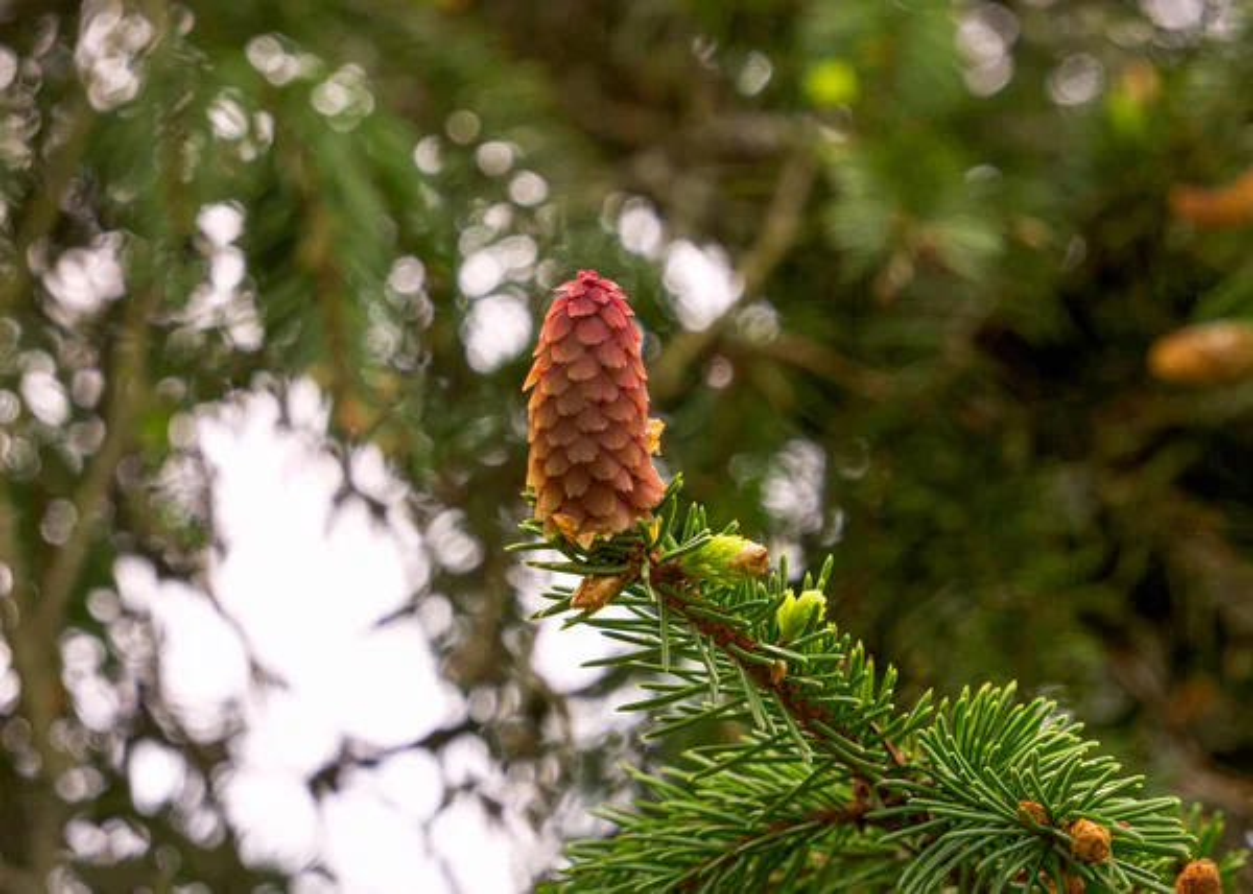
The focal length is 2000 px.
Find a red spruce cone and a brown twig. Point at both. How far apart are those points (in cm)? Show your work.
Red spruce cone: pixel (589, 416), depth ~ 31.8 cm
Brown twig: pixel (761, 673), depth ~ 33.9 cm
Gap in the image plane ~ 5.2 cm
Depth gap = 33.9 - 31.8 = 2.1 cm
Distance = sqrt(gap in the image plane**2 + depth gap**2) = sqrt(5.2**2 + 2.1**2) = 5.6 cm
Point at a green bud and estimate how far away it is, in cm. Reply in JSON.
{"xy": [725, 560], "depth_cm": 32.9}
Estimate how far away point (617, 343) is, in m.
0.325
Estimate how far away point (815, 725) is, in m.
0.346
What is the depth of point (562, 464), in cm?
31.7
